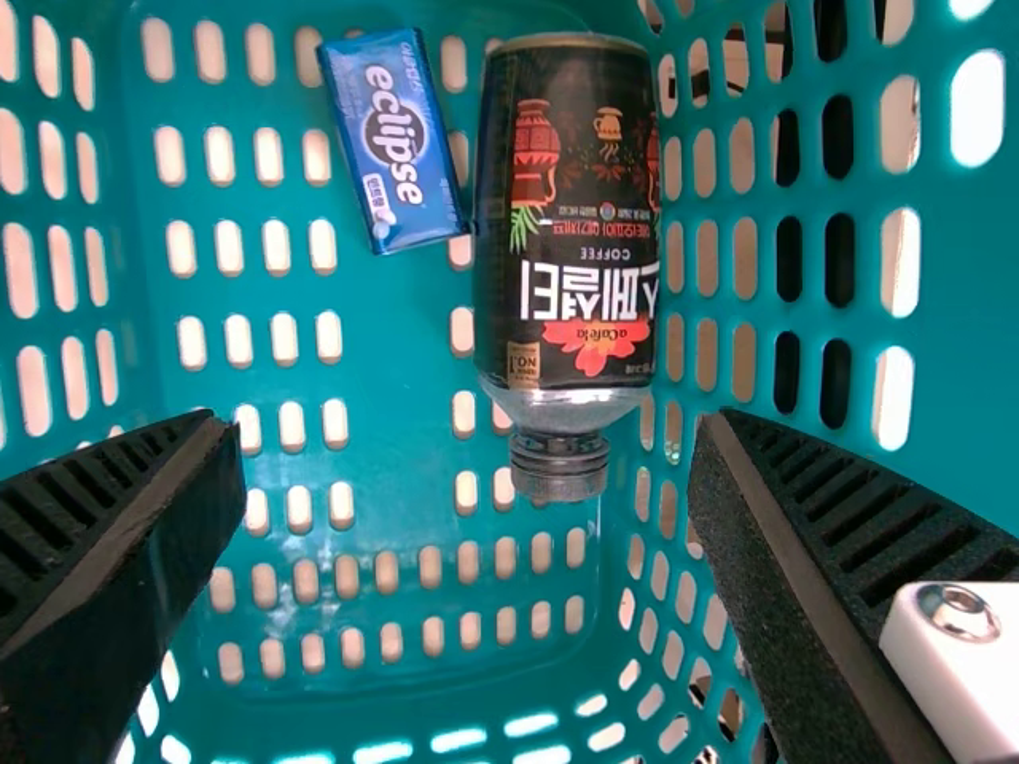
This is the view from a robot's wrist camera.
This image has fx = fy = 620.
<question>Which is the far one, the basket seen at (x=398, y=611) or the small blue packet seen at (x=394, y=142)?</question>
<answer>The basket.</answer>
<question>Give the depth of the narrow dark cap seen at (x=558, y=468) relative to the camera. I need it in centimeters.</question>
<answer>Approx. 23.4 centimeters.</answer>
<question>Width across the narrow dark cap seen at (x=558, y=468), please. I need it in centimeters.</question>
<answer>Approx. 2.5 centimeters.</answer>
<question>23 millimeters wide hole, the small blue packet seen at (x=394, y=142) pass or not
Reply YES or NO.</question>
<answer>NO.</answer>
